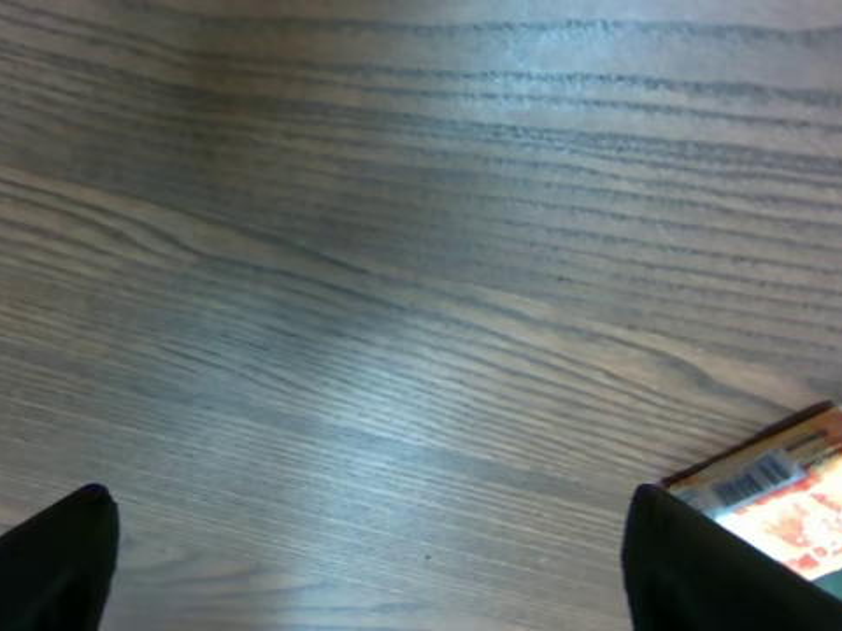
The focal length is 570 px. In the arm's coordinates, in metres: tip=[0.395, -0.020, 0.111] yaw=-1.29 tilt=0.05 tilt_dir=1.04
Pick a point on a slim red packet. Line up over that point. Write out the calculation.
Slim red packet: at (807, 491)
Going straight down, the gripper lands at: (373, 277)
Error right in the image ~ 0.157 m
Error up in the image ~ -0.067 m
Image right, in the arm's axes = (cos(yaw), sin(yaw)) = (cos(-1.29), sin(-1.29)) = (0.277, -0.961)
Image up, in the arm's axes = (-sin(yaw), cos(yaw)) = (0.961, 0.277)
Move = error right * image right + error up * image up = 0.157 * (0.277, -0.961) + (-0.067) * (0.961, 0.277) = (-0.021, -0.169) m
New position = tip + move = (0.395, -0.020) + (-0.021, -0.169) = (0.374, -0.189) m
Distance to move = sqrt((-0.021)**2 + (-0.169)**2) = 0.170 m
Lined up already (within 0.02 m)? 0.170 >= 0.02, so no
